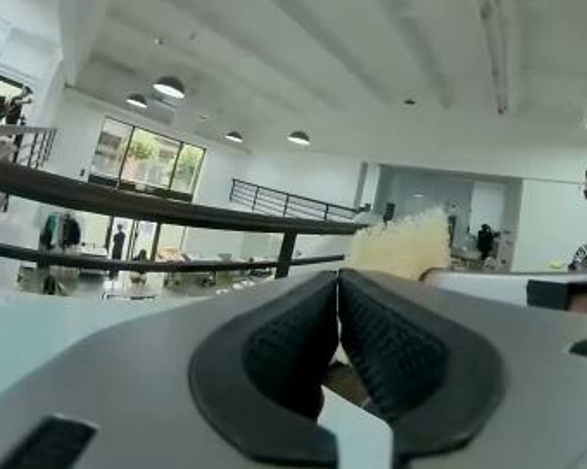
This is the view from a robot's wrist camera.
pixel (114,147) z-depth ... 5.54 m
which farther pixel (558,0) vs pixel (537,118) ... Pixel (537,118)
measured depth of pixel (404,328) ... 0.08 m
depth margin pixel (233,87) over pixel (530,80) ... 3.10 m
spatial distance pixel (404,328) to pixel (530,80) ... 4.87 m
